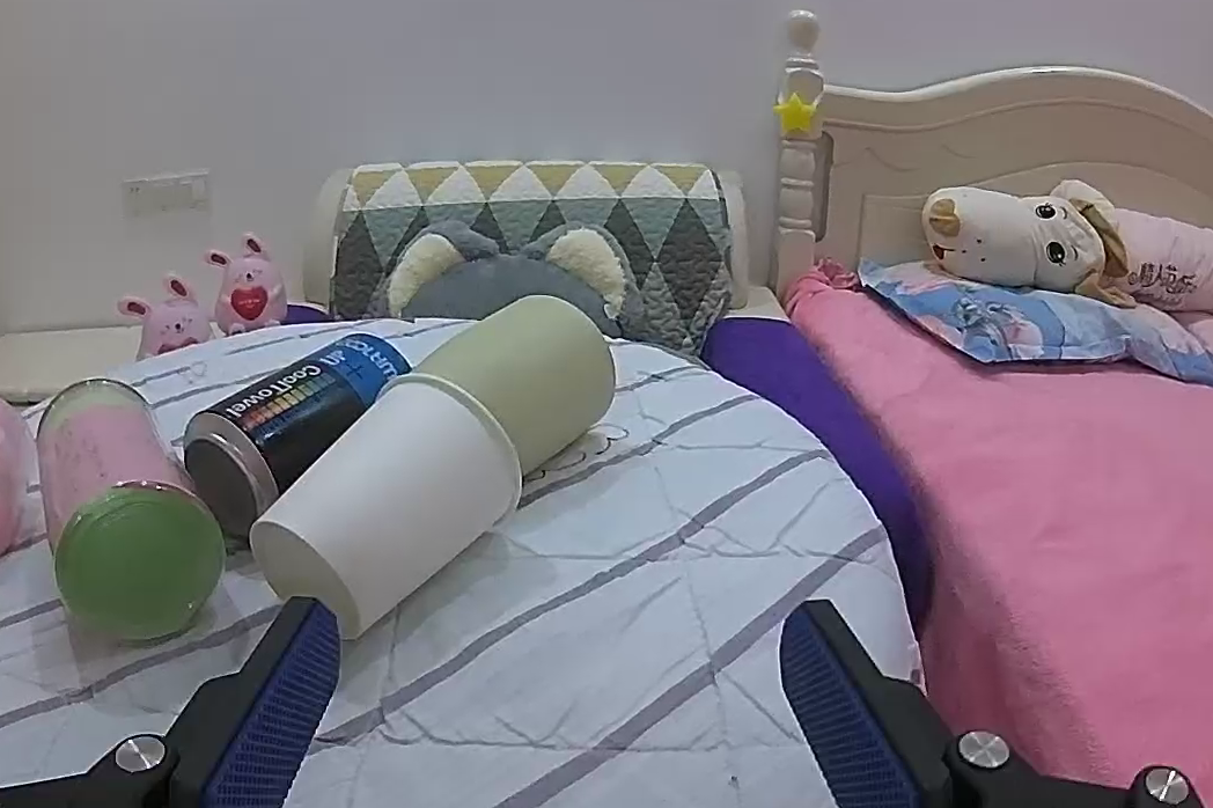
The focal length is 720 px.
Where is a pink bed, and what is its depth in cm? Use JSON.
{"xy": [1148, 558], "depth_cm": 48.2}
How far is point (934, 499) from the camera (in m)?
0.62
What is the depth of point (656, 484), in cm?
33.3
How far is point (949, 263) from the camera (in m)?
1.04
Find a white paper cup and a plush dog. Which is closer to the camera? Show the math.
White paper cup: at (397, 511), depth ≈ 23.5 cm
Plush dog: at (1033, 244), depth ≈ 97.5 cm
Compare the depths: 23.5 < 97.5
Closer to the camera: white paper cup
